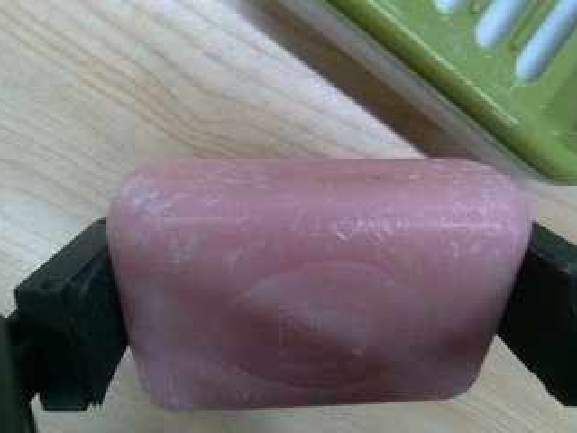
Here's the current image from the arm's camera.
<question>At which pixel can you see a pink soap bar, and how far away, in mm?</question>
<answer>x=320, y=278, 64 millimeters</answer>
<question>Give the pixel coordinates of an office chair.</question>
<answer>No office chair in this image</answer>
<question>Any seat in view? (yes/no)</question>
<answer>No</answer>
